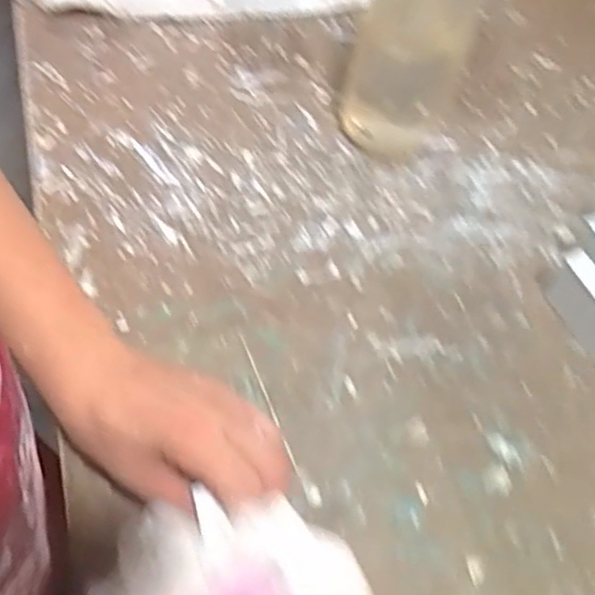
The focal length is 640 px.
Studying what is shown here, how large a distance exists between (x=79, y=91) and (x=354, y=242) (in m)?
0.26

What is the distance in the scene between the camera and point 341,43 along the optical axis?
562 mm

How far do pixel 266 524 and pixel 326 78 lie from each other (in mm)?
383

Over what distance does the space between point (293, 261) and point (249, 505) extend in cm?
19.6

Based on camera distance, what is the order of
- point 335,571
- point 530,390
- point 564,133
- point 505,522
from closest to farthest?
point 335,571 → point 505,522 → point 530,390 → point 564,133

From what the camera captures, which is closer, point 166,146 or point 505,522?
point 505,522

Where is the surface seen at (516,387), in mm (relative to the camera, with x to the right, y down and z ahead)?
(140, 57, 416)

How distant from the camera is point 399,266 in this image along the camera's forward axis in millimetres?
452

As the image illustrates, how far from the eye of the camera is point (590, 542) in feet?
1.22

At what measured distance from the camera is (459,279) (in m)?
0.45

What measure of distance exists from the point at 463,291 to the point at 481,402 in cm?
7.8

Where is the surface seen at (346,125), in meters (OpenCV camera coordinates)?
(0.039, -0.136, 0.506)

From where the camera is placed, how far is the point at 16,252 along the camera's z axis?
0.33 meters

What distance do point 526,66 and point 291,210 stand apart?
0.856 ft

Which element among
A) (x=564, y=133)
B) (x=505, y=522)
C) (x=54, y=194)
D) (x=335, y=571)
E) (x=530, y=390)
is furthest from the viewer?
(x=564, y=133)

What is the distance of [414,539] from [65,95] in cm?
42.0

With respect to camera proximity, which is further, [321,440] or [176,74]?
[176,74]

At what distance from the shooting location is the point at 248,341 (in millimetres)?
414

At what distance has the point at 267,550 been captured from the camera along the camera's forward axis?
11.38 inches

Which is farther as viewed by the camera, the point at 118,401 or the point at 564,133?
the point at 564,133

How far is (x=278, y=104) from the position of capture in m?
0.52

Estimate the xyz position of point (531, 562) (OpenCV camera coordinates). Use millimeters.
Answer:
(130, 147, 366)

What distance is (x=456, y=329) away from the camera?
0.43m
